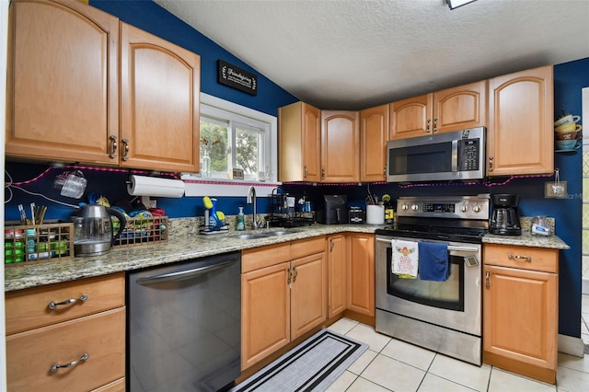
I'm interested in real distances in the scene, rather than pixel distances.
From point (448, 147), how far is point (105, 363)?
2685mm

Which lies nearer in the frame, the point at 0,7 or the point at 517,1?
the point at 0,7

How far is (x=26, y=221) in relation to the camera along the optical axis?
124 centimetres

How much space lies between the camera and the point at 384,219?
2893 mm

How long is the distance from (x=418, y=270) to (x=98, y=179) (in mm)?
2300

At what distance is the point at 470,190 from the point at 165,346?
2.69m

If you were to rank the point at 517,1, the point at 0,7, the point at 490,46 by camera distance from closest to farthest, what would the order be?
the point at 0,7
the point at 517,1
the point at 490,46

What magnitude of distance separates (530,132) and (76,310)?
2937 millimetres

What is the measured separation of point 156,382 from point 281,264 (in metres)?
0.94

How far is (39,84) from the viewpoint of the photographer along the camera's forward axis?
115 centimetres

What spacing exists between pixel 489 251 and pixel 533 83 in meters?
1.30

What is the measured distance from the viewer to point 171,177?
1.92 meters

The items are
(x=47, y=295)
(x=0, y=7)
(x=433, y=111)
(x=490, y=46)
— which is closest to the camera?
(x=0, y=7)

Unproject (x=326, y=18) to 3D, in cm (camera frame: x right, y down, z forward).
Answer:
(22, -121, 183)

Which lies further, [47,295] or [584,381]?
[584,381]

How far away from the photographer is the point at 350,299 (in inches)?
101

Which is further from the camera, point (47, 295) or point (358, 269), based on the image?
point (358, 269)

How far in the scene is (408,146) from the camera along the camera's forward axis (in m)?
2.55

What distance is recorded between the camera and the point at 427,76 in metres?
2.47

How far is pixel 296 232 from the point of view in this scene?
2240mm

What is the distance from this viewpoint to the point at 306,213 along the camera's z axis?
301 cm

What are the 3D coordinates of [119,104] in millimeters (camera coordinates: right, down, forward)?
(-910, -475, 1392)

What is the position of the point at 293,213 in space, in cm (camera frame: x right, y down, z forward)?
(-1, 17, 262)
